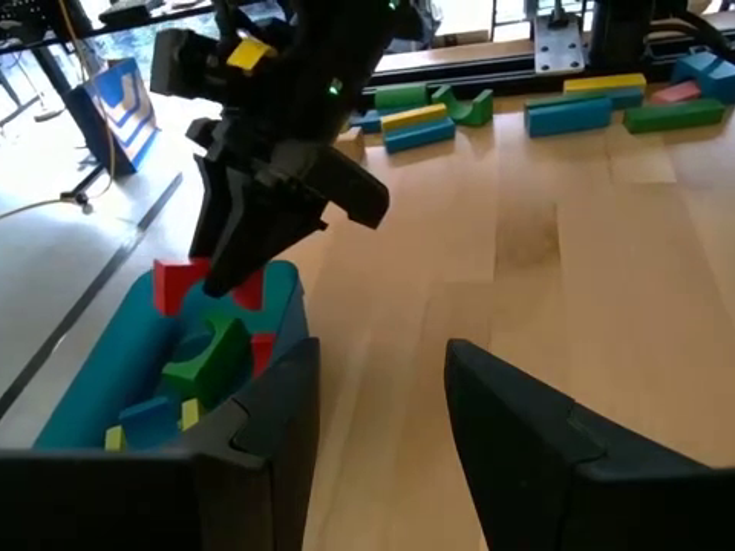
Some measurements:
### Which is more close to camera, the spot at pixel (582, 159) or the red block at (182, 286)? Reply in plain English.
That's the red block at (182, 286).

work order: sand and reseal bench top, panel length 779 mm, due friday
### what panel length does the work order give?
779 mm

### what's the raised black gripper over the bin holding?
a red block with a curved cutout

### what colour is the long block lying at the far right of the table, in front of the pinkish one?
green

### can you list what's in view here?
a black robot gripper, a bin with blocks in it, more coloured blocks along the back of a wooden table, and a blue, white and orange bag on the floor.

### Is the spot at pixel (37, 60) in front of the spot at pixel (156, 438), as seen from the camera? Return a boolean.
False

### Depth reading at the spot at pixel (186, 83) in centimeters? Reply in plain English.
Somewhere near 23.2 cm.

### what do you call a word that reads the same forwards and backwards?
a palindrome

